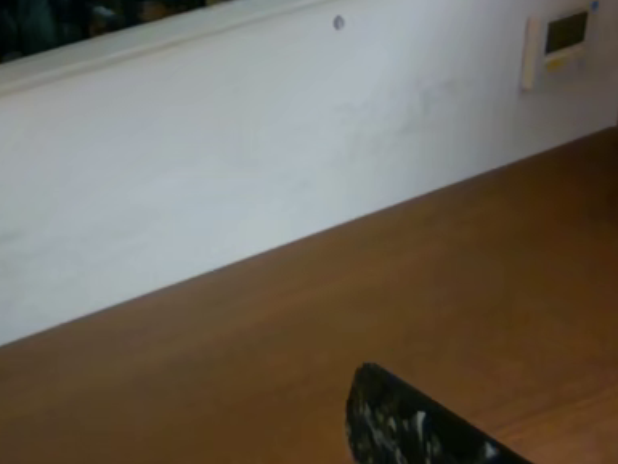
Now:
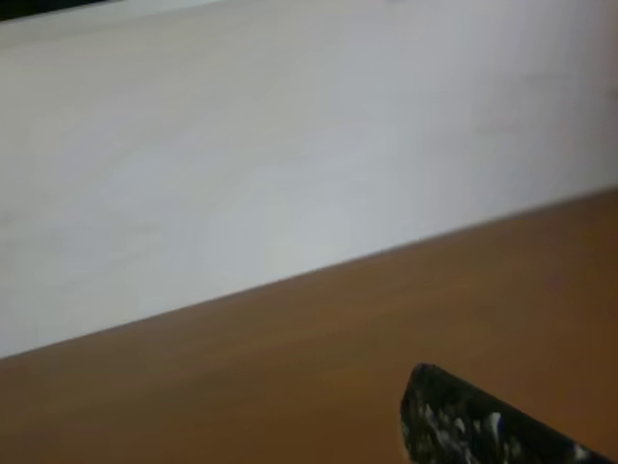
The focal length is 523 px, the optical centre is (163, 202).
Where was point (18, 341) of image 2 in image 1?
[20, 327]
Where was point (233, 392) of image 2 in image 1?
[199, 375]
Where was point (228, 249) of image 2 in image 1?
[191, 242]
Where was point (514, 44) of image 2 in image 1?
[436, 57]
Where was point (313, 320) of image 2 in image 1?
[259, 305]
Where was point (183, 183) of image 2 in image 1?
[153, 195]
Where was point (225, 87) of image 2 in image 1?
[188, 113]
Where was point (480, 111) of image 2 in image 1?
[403, 115]
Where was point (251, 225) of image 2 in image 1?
[210, 222]
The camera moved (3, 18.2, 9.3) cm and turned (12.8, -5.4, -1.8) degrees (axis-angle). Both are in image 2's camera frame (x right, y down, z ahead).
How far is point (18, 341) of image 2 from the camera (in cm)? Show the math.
In image 1: (20, 327)
Lens distortion: small
Without the rotation = (20, 327) rotated by (-12.8, 5.4, 1.8) degrees = (57, 451)
Parallax in y = 451 - 341 = 110 px
Pixels from centre = 451 - 202 = 249 px
Depth = (focal length * move down - pixels from centre * move ahead) / parallax = (523 * 18.2 - 249 * 9.3) / 110 = (9518.6 - 2315.7) / 110 = 7202.9 / 110 = 65.5 cm
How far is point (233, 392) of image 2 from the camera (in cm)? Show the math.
In image 1: (199, 375)
Lens distortion: small
Without the rotation = (199, 375) rotated by (-12.8, 5.4, 1.8) degrees = (248, 523)
Parallax in y = 523 - 392 = 131 px
Pixels from centre = 523 - 202 = 321 px
Depth = (focal length * move down - pixels from centre * move ahead) / parallax = (523 * 18.2 - 321 * 9.3) / 131 = (9518.6 - 2985.3) / 131 = 6533.3 / 131 = 49.9 cm
